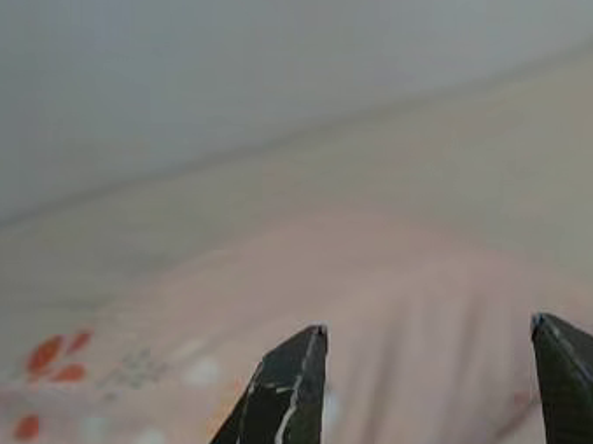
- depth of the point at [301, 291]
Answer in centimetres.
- 53.8 centimetres.
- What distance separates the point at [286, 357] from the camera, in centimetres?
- 10.4 centimetres.
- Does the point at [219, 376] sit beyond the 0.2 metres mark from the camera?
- Yep.
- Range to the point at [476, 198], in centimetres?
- 85.7 centimetres.
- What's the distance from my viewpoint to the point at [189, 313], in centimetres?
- 54.2 centimetres.
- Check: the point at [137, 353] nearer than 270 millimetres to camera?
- Nope.
